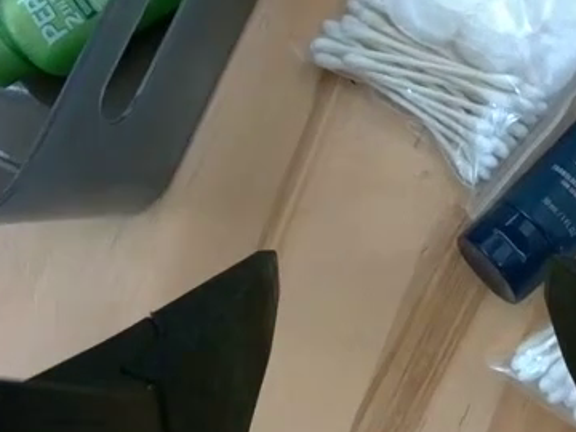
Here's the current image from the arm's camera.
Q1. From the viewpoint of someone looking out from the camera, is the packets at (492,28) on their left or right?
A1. Right

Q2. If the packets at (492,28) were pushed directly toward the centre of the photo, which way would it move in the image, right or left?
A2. Left

